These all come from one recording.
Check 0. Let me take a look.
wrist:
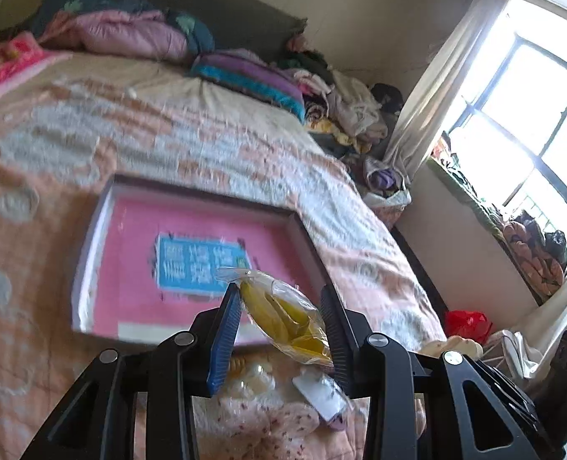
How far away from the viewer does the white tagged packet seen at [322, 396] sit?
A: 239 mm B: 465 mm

A: 239 mm

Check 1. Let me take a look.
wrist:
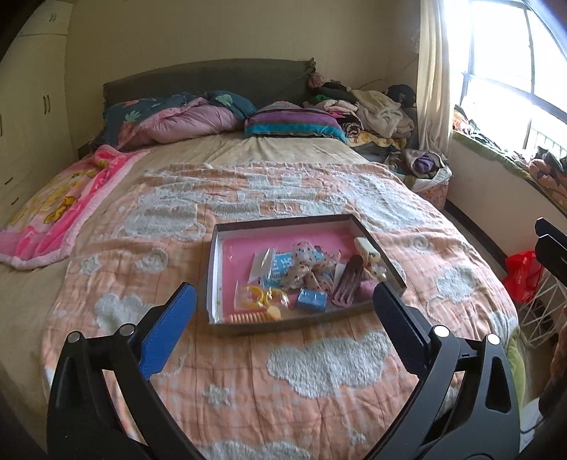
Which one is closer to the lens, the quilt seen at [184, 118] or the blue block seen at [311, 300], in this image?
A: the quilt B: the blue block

B: the blue block

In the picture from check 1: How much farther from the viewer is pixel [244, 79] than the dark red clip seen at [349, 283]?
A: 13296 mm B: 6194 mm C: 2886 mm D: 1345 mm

D: 1345 mm

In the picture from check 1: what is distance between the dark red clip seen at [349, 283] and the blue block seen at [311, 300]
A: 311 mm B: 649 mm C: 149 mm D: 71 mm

D: 71 mm

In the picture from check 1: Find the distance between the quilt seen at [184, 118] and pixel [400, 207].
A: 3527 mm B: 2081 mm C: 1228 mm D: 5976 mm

C: 1228 mm

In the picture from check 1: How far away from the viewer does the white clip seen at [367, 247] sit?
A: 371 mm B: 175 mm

A: 371 mm

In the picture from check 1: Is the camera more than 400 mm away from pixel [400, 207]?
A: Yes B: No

A: Yes

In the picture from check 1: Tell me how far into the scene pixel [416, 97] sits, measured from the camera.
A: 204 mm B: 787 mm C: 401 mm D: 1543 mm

D: 1543 mm

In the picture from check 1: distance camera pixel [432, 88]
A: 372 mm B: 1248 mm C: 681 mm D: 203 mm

B: 1248 mm

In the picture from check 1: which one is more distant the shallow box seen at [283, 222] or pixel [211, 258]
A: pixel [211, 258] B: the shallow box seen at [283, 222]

B: the shallow box seen at [283, 222]

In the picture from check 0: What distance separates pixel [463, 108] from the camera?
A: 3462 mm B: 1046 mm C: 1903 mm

C: 1903 mm

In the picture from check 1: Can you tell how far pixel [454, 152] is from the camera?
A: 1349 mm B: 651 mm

A: 1349 mm

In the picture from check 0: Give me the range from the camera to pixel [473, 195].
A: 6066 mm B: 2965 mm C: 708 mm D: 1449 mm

D: 1449 mm

